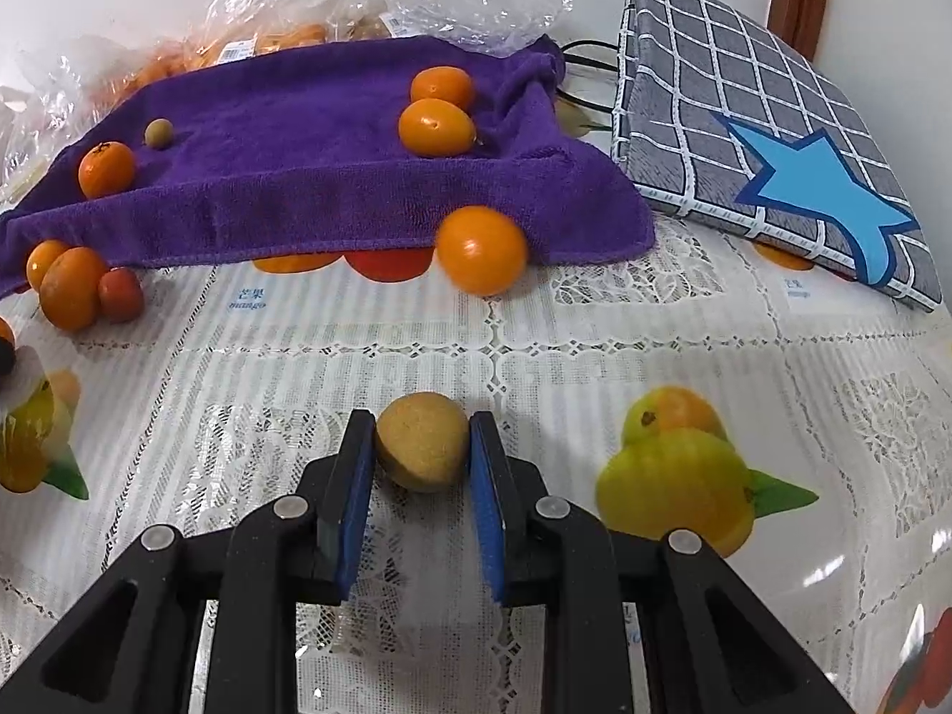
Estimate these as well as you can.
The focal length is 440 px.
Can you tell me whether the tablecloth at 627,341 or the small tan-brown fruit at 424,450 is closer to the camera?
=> the small tan-brown fruit
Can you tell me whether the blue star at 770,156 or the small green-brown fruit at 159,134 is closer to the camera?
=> the blue star
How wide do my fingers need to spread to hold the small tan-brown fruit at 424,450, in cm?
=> 2.4 cm
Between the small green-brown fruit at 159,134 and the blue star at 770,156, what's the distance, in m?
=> 0.415 m
